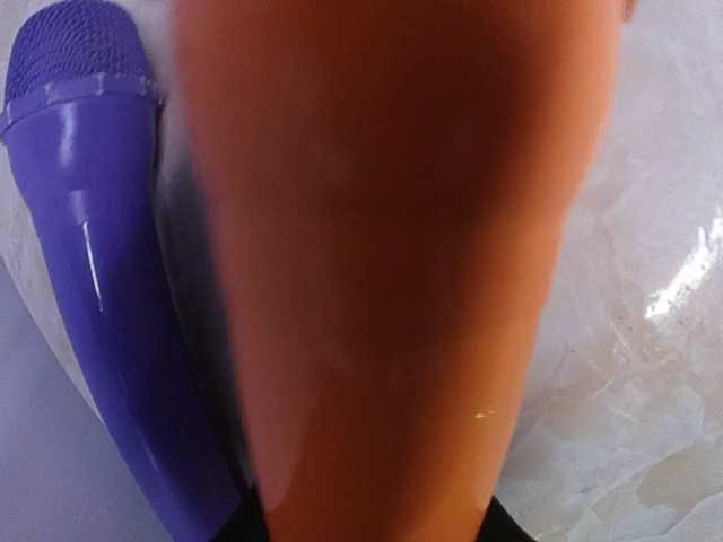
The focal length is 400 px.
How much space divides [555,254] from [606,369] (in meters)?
0.03

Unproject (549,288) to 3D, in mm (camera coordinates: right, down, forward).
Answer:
(38, 3, 76)

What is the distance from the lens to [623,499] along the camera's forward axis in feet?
0.25

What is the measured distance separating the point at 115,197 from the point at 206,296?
0.04 meters

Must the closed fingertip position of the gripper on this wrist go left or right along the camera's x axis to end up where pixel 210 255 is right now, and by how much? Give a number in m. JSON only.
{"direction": "left", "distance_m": 0.045}

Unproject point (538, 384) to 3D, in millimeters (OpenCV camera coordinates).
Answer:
(39, 25, 81)

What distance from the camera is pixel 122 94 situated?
0.08 m

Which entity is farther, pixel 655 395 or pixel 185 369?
pixel 185 369

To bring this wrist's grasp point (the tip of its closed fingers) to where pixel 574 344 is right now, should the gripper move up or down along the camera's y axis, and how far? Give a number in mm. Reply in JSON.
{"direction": "up", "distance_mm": 35}

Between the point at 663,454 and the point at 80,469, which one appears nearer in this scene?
the point at 663,454

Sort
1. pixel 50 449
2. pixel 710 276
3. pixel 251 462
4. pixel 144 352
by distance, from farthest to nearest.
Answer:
pixel 50 449
pixel 251 462
pixel 144 352
pixel 710 276

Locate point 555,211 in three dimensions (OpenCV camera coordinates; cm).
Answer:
(3.7, -1.2, 7.1)

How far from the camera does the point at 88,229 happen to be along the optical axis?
3.24 inches

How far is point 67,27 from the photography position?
68 mm

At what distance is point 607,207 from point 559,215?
10 millimetres

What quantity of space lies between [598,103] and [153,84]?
0.349 feet

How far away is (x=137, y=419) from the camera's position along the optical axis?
0.10 meters

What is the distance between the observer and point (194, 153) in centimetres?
10.4

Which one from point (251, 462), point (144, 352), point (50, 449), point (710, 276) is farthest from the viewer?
point (50, 449)

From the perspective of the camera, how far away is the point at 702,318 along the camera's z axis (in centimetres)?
6.3

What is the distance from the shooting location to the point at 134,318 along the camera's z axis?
93mm

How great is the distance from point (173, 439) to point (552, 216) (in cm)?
11.5

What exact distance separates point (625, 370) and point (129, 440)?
0.13m

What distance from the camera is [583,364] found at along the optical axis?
2.99 inches

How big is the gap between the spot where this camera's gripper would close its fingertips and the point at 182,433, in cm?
5.6

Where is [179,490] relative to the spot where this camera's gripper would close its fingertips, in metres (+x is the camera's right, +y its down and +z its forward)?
(-0.059, 0.018, 0.009)

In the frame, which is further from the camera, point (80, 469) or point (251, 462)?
point (80, 469)
